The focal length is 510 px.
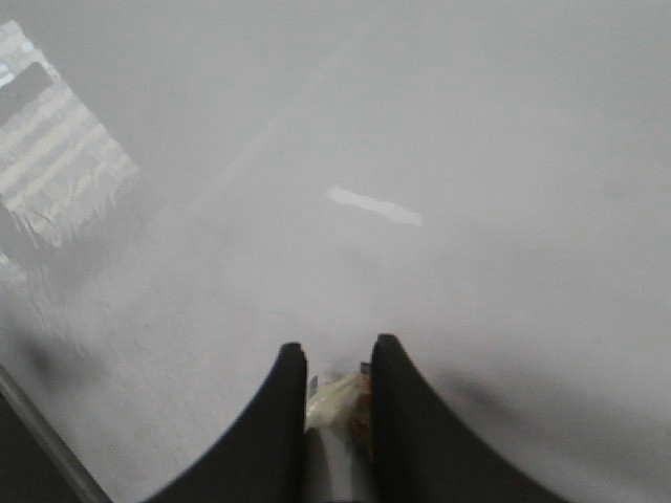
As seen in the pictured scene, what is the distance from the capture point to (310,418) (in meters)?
0.097

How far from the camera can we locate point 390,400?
8.6cm

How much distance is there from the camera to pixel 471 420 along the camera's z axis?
0.614 ft

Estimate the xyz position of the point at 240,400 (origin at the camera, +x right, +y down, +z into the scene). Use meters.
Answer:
(-0.045, 0.074, 0.236)

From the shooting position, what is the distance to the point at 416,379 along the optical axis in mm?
94

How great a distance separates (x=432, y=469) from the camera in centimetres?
6.7

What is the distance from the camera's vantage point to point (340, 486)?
0.086 m

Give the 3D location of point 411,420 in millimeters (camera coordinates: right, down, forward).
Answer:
(11, 28, 80)

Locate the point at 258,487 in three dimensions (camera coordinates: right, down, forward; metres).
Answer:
(-0.010, 0.030, 0.064)

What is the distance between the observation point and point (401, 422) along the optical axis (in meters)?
0.080

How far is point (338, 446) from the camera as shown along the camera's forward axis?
0.300 feet

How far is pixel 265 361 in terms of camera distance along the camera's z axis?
0.228 m
